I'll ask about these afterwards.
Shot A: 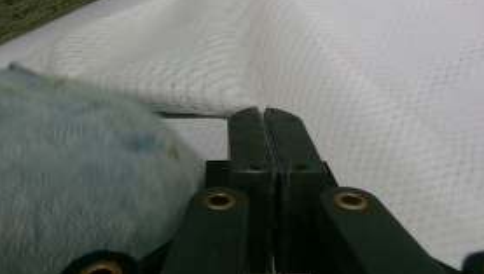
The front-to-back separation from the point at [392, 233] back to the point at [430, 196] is 16.1 centimeters.
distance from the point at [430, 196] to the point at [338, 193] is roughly 17.7 centimeters
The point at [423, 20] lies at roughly 29.6 centimeters from the camera.
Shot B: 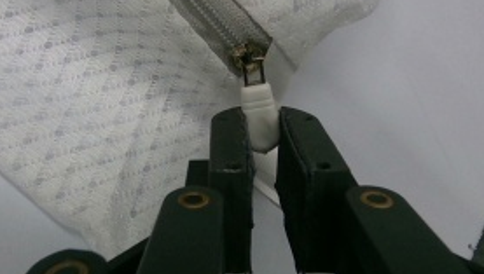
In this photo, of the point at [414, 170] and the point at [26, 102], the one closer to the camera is the point at [26, 102].
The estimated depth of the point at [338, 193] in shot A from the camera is 7.5 centimeters.
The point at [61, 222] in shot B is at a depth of 10.3 centimeters.
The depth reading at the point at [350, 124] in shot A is 25.2 centimeters.
